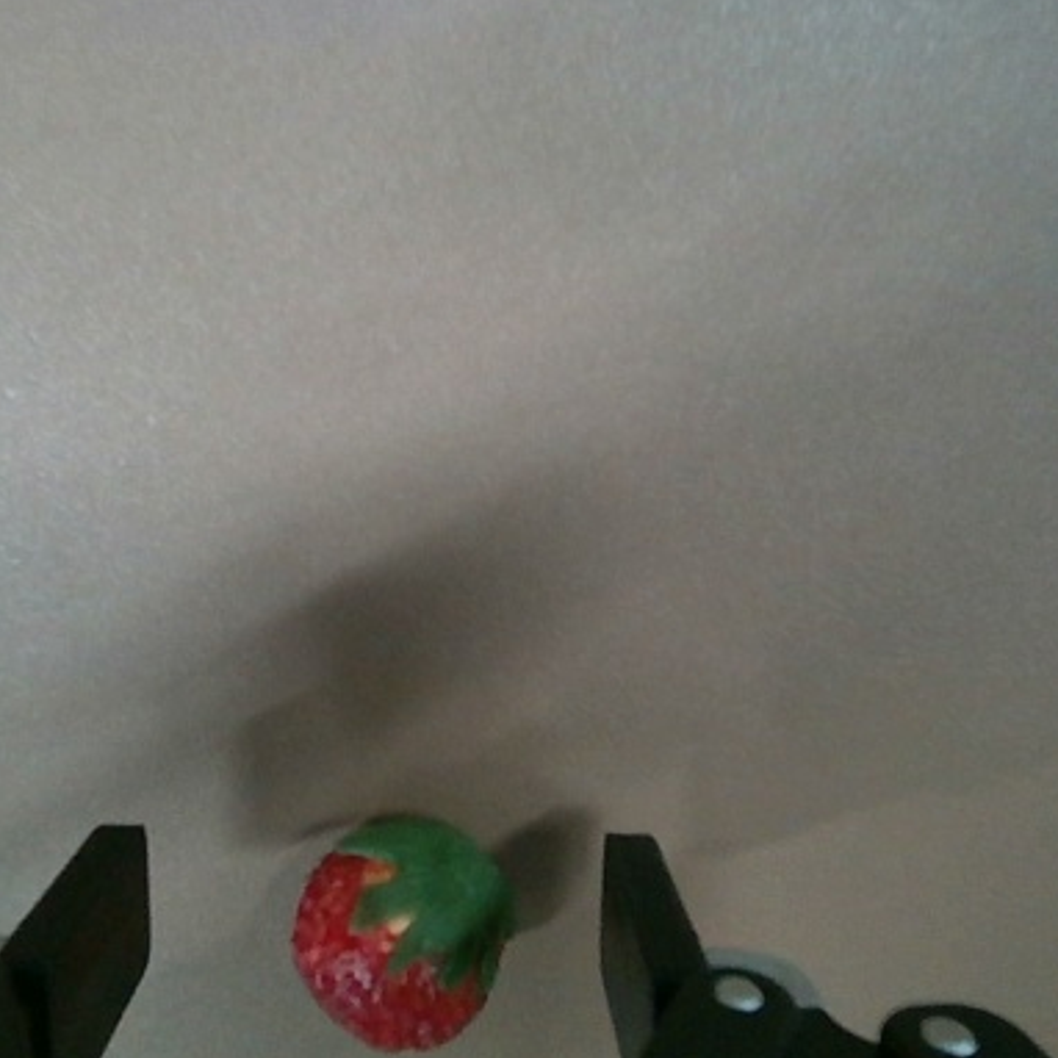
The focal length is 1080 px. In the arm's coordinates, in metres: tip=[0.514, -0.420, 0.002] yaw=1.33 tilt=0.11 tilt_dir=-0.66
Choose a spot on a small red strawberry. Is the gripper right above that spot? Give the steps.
Small red strawberry: pixel (405, 915)
Going straight down, the gripper lands at: (373, 916)
Gap right in the picture ~ 0.006 m
Gap up in the picture ~ 0.010 m
Picture right, in the arm's axes = (cos(yaw), sin(yaw)) = (cos(1.33), sin(1.33)) = (0.238, 0.971)
Picture up, in the arm's axes = (-sin(yaw), cos(yaw)) = (-0.971, 0.238)
Move = gap right * picture right + gap up * picture up = 0.006 * (0.238, 0.971) + 0.010 * (-0.971, 0.238) = (-0.008, 0.008) m
New position = tip + move = (0.514, -0.420) + (-0.008, 0.008) = (0.506, -0.412) m
Length of the move = sqrt((-0.008)**2 + 0.008**2) = 0.011 m
Lined up (within 0.02 m)? 0.011 < 0.02, so yes
